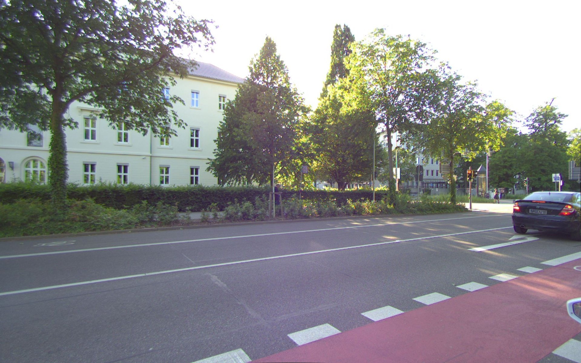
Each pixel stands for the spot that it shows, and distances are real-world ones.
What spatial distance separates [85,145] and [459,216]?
30475 mm

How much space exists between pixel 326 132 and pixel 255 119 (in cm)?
812

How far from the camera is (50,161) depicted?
10.3 metres

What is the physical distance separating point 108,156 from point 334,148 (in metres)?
21.2

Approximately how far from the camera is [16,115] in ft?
37.4

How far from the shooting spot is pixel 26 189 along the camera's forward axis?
14.0 m

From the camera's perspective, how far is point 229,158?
75.2ft

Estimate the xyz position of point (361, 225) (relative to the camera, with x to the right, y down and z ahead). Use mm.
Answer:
(2683, 1576, 11601)

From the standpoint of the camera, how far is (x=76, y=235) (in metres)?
9.25

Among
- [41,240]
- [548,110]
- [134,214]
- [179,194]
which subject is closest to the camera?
[41,240]

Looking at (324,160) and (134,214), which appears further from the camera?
(324,160)

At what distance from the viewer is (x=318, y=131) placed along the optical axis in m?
25.0

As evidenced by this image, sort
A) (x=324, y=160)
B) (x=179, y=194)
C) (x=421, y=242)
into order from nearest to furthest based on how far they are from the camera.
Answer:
(x=421, y=242) → (x=179, y=194) → (x=324, y=160)

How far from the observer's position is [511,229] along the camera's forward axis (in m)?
10.1

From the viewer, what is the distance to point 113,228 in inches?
412

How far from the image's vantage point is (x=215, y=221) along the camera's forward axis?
486 inches

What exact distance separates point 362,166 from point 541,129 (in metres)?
44.7

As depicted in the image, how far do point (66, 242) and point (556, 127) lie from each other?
84.2m

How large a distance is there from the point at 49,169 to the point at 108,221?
258 cm

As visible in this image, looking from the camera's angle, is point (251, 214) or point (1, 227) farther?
point (251, 214)

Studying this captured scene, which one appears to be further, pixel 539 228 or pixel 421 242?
pixel 539 228

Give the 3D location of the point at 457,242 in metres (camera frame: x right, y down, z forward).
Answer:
(4.33, 1.48, 7.85)

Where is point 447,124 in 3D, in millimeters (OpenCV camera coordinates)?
(11387, -4174, 21978)
